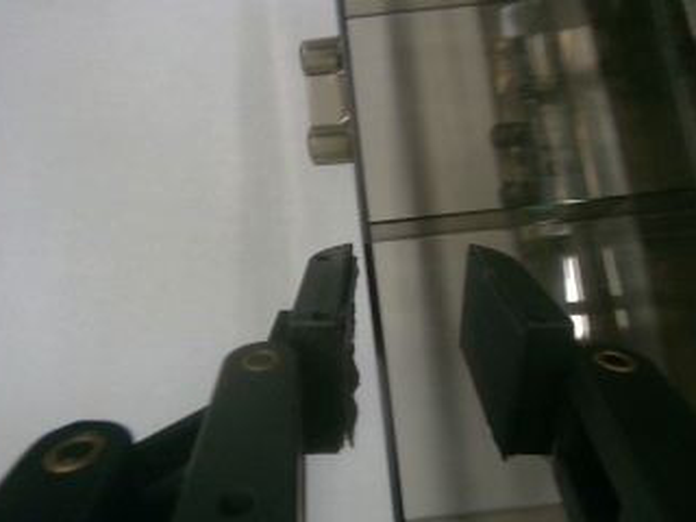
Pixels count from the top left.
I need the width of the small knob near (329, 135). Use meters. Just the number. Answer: 0.010
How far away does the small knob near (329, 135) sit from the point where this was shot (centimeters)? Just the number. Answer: 11.7
